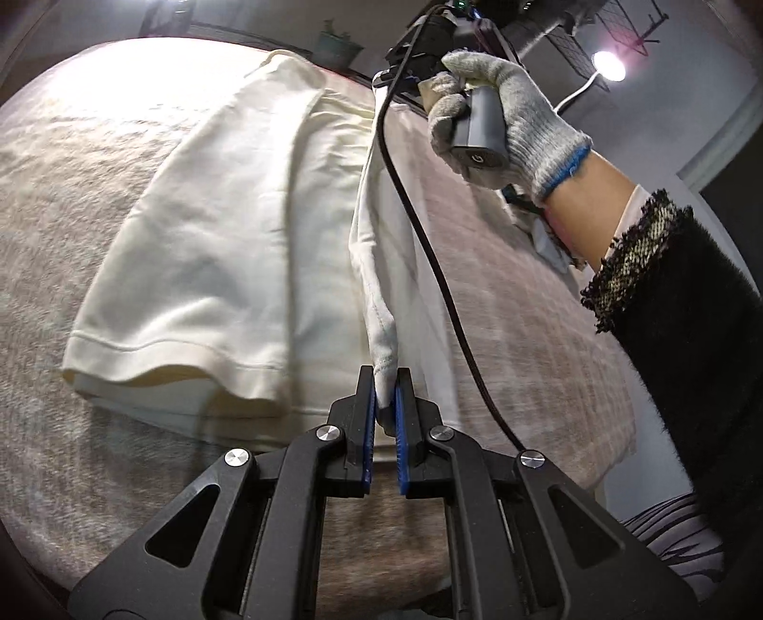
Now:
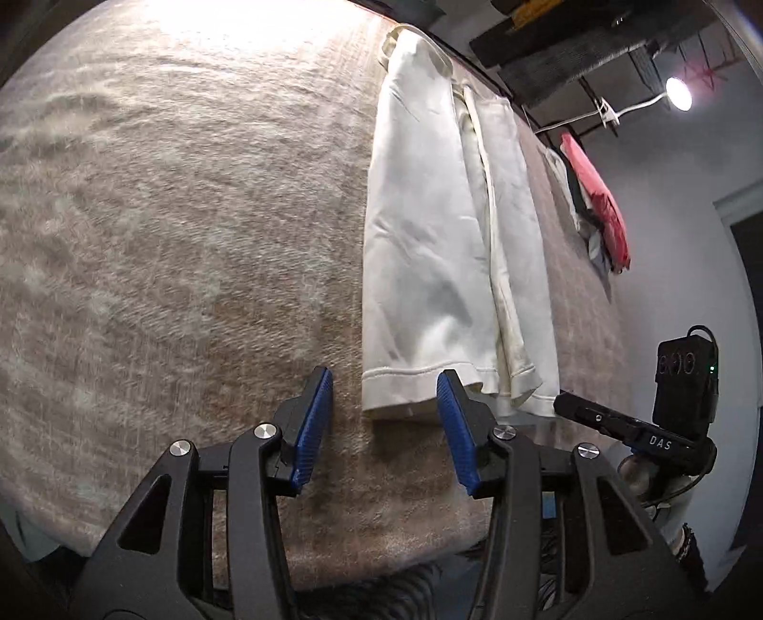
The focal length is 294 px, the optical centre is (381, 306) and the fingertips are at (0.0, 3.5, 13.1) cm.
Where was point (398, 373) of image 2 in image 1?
[90, 340]
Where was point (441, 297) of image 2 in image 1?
[198, 274]
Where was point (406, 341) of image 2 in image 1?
[123, 314]
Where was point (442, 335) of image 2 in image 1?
[181, 313]
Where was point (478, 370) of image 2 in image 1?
[236, 362]
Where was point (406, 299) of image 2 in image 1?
[135, 271]
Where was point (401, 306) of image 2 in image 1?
[124, 278]
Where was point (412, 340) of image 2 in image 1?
[136, 315]
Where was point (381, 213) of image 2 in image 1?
[143, 198]
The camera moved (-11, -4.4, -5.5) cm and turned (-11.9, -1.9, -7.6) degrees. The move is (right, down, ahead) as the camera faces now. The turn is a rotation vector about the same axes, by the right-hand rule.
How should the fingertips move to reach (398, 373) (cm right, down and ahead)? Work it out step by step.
In image 1: (90, 340)
Lens distortion: too large to triangulate
Depth ≈ 13.1 cm
Right of the camera = (x - centre x) * depth / focal length = (398 - 381) * 13.1 / 294 = 0.8 cm
Down from the camera = (y - centre y) * depth / focal length = (373 - 306) * 13.1 / 294 = 3.0 cm
From the fingertips = (right, down, depth) - fingertips = (0.8, 3.0, 13.1) - (0.0, 3.5, 13.1) = (0.8, -0.5, 0.0) cm
Between the fingers? yes
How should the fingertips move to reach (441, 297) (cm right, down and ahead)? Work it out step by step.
In image 1: (198, 274)
Lens distortion: too large to triangulate
Depth ≈ 16.4 cm
Right of the camera = (x - centre x) * depth / focal length = (441 - 381) * 16.4 / 294 = 3.3 cm
Down from the camera = (y - centre y) * depth / focal length = (297 - 306) * 16.4 / 294 = -0.5 cm
From the fingertips = (right, down, depth) - fingertips = (3.3, -0.5, 16.4) - (0.0, 3.5, 13.1) = (3.3, -4.0, 3.3) cm
Between the fingers? no
